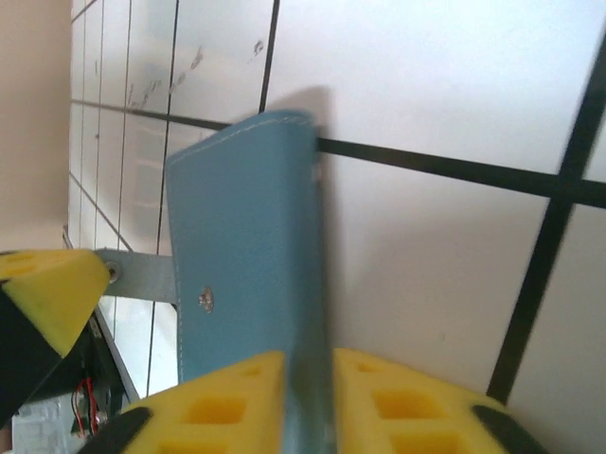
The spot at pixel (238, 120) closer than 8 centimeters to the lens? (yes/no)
No
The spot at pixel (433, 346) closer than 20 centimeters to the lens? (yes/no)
Yes
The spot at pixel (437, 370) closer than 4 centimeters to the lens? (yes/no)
No
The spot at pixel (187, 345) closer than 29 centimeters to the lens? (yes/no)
Yes
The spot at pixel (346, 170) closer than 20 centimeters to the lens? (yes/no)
Yes
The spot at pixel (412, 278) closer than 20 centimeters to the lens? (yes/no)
Yes
